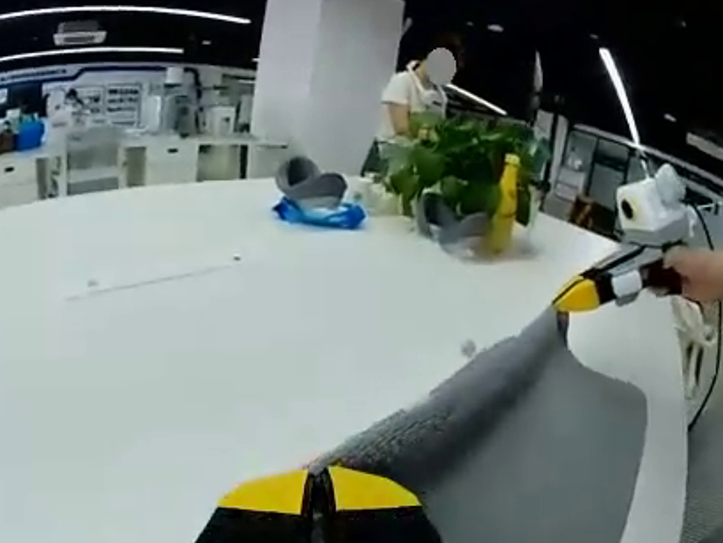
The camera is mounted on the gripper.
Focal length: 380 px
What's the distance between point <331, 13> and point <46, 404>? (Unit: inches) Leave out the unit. 144.1
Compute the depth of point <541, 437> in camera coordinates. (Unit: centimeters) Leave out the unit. 24.4
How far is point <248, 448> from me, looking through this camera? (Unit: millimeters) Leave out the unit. 209
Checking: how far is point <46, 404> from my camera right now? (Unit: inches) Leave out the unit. 7.3
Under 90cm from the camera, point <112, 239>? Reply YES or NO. YES
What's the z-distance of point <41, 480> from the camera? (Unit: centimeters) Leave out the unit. 13.3
